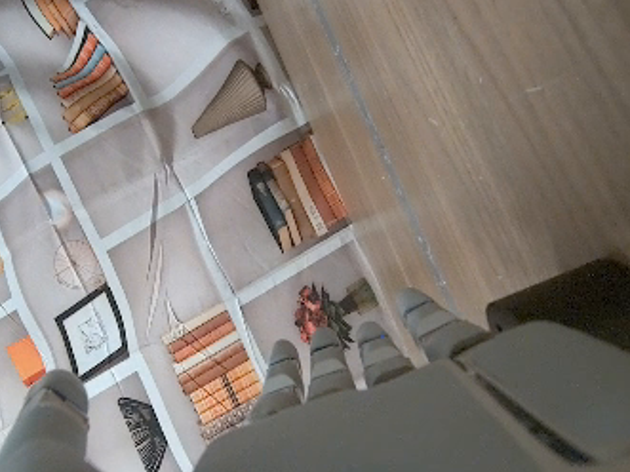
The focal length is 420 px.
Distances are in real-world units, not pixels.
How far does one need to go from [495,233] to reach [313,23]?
0.262 meters

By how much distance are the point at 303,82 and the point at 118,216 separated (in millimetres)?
323

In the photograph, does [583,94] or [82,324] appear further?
[82,324]

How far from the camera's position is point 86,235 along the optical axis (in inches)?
23.84

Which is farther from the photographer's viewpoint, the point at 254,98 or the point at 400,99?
the point at 254,98

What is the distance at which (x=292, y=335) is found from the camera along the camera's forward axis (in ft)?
1.921

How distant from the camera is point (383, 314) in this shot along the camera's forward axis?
0.589 m

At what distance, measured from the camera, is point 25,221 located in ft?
1.971

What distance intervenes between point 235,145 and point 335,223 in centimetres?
18.2

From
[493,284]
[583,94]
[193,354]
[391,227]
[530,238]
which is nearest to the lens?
[583,94]

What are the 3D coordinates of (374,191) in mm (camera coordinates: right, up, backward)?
(53, 37, -418)

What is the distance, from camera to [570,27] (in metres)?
0.137

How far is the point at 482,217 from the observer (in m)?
0.229

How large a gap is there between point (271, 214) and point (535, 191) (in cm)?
45.7

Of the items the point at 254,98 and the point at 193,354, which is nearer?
the point at 193,354

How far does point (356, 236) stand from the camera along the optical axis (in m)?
0.605

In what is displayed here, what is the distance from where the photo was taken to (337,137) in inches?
18.74

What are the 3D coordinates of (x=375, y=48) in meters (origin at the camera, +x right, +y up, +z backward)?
(0.035, 0.104, -0.280)

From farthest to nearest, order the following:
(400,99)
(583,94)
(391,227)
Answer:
(391,227) > (400,99) > (583,94)

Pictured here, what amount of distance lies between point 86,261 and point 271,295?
28.7cm

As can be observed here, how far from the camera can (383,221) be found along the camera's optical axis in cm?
42.8

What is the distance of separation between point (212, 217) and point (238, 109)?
0.152 meters

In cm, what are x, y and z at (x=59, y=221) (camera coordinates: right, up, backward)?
(-38.8, 2.1, -60.2)
